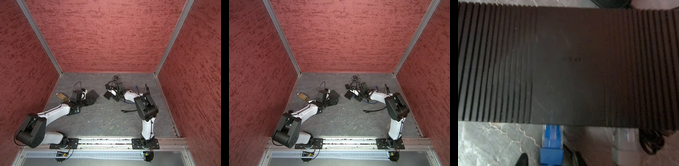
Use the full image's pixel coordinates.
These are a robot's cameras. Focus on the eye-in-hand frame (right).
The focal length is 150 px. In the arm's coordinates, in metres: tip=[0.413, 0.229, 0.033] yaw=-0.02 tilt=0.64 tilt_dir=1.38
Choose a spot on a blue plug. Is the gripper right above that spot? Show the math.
Blue plug: pixel (551, 150)
Where the gripper would land: (545, 162)
Gap right in the picture ≈ 0.001 m
Gap up in the picture ≈ 0.011 m
Picture right, in the arm's axes = (cos(yaw), sin(yaw)) = (cos(-0.02), sin(-0.02)) = (1.000, -0.020)
Picture up, in the arm's axes = (-sin(yaw), cos(yaw)) = (0.020, 1.000)
Move = gap right × picture right + gap up × picture up = 0.001 × (1.000, -0.020) + 0.011 × (0.020, 1.000) = (0.001, 0.011) m
Target = tip + move = (0.413, 0.229) + (0.001, 0.011) = (0.414, 0.240) m
Length of the move = √(0.001² + 0.011²) = 0.011 m
Lined up (within 0.02 m)? 0.011 < 0.02, so yes
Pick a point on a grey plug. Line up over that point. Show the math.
Grey plug: pixel (626, 155)
Where the gripper would land: (545, 162)
Gap right in the picture ≈ 0.044 m
Gap up in the picture ≈ 0.008 m
Picture right, in the arm's axes = (cos(yaw), sin(yaw)) = (cos(-0.02), sin(-0.02)) = (1.000, -0.020)
Picture up, in the arm's axes = (-sin(yaw), cos(yaw)) = (0.020, 1.000)
Move = gap right × picture right + gap up × picture up = 0.044 × (1.000, -0.020) + 0.008 × (0.020, 1.000) = (0.044, 0.007) m
Target = tip + move = (0.413, 0.229) + (0.044, 0.007) = (0.457, 0.236) m
Length of the move = √(0.044² + 0.007²) = 0.045 m
Lined up before moving (within 0.02 m)? 0.045 ≥ 0.02, so no
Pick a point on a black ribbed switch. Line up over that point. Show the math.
Black ribbed switch: pixel (567, 65)
Where the gripper would land: (545, 162)
Gap right in the picture ≈ 0.011 m
Gap up in the picture ≈ 0.056 m
Picture right, in the arm's axes = (cos(yaw), sin(yaw)) = (cos(-0.02), sin(-0.02)) = (1.000, -0.020)
Picture up, in the arm's axes = (-sin(yaw), cos(yaw)) = (0.020, 1.000)
Move = gap right × picture right + gap up × picture up = 0.011 × (1.000, -0.020) + 0.056 × (0.020, 1.000) = (0.012, 0.056) m
Target = tip + move = (0.413, 0.229) + (0.012, 0.056) = (0.425, 0.285) m
Length of the move = √(0.012² + 0.056²) = 0.057 m
Lined up before moving (within 0.02 m)? 0.057 ≥ 0.02, so no
